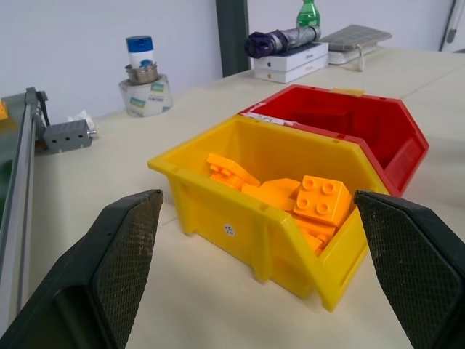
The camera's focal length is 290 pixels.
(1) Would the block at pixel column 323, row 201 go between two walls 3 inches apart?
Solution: yes
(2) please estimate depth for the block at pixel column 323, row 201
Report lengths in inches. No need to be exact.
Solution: 8
